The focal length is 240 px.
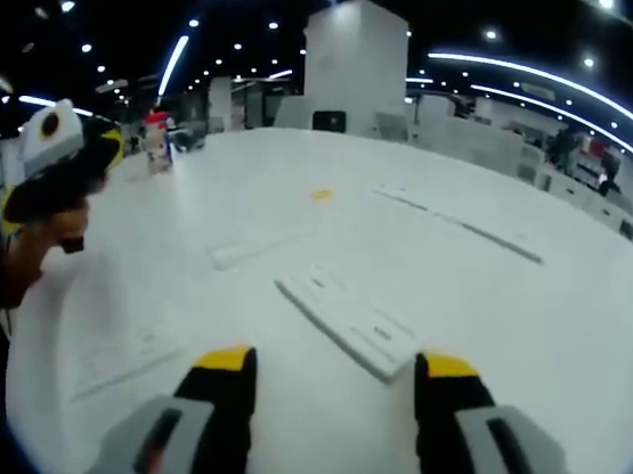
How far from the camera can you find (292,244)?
21.8cm

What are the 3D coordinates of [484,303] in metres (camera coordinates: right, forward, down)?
(0.124, 0.142, 0.050)

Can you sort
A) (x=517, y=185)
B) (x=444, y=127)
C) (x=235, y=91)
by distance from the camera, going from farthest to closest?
1. (x=235, y=91)
2. (x=444, y=127)
3. (x=517, y=185)

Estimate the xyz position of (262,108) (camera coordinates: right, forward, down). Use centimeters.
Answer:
(-116.3, 446.7, -269.9)

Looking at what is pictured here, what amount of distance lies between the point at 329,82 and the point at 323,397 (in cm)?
307.5

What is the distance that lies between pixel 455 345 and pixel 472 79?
5.299 metres

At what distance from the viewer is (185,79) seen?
371.4cm

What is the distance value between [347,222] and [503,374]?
20.2 centimetres

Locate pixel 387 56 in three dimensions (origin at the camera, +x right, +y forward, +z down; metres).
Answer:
(0.835, 2.266, -2.260)

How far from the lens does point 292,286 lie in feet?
0.553

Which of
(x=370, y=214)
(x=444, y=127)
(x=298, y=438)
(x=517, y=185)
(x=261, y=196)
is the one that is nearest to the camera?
(x=298, y=438)

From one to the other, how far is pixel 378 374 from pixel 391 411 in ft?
0.077

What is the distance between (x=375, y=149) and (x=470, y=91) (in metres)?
4.693

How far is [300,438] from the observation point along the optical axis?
80mm

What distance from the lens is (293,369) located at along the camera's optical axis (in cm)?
11.4

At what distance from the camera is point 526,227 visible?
24.7 centimetres

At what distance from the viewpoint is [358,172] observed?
0.422 meters

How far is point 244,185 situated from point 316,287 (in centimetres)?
26.1

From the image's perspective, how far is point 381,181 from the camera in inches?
14.85

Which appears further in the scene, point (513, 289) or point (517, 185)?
point (517, 185)

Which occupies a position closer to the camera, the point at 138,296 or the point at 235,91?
the point at 138,296

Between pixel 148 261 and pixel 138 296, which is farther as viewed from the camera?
pixel 148 261

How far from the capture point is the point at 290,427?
0.085 meters
